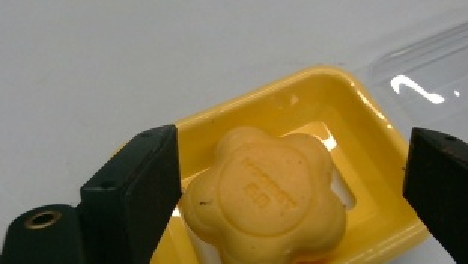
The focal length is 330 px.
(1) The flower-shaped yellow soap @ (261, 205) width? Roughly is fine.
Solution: 6cm.
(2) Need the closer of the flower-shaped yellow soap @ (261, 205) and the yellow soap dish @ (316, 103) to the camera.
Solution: The flower-shaped yellow soap.
